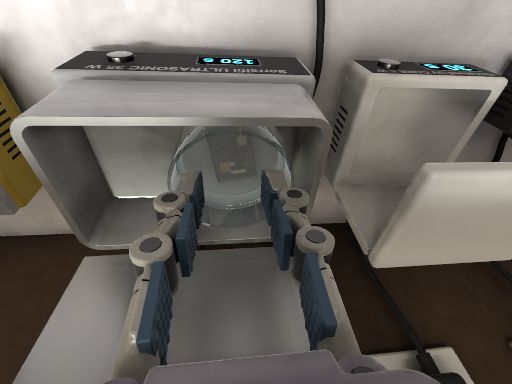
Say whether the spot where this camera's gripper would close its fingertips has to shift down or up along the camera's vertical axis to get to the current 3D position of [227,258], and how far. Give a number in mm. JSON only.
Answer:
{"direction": "down", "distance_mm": 40}

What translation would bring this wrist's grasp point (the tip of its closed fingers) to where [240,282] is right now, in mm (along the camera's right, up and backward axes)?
(3, -51, -17)

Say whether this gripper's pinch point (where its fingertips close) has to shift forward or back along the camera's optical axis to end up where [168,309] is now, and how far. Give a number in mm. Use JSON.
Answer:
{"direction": "back", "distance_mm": 53}

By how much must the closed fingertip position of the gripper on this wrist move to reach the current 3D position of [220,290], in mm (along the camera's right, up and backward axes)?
(-9, -54, -12)

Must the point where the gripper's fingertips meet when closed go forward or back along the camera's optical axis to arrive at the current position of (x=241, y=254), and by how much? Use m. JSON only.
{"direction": "forward", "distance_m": 0.036}

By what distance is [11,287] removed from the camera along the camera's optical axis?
250 millimetres

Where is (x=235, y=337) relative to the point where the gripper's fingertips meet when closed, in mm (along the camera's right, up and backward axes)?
(2, -70, 10)

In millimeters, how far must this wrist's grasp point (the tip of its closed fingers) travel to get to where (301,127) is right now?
71

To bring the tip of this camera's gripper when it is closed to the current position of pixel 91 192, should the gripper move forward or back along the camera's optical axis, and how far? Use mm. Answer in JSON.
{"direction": "forward", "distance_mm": 31}

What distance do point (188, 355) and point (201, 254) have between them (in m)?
0.063

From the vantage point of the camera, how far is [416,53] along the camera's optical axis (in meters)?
0.209

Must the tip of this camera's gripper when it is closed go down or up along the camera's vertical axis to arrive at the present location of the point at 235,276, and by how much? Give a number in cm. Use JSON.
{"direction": "down", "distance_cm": 4.8}

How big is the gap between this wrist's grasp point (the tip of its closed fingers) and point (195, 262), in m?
0.057

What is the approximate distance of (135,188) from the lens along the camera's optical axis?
198mm

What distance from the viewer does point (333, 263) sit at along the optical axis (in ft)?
0.959

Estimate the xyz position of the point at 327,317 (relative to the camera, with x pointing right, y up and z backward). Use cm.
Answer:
(2.0, -3.5, -7.0)

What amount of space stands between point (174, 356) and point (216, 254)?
65mm

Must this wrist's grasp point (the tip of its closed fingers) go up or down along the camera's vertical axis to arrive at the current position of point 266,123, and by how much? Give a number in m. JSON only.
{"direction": "up", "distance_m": 0.039}

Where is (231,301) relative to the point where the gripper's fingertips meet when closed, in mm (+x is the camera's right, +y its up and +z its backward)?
(-2, -58, -7)

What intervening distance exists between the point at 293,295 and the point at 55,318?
13.1 centimetres
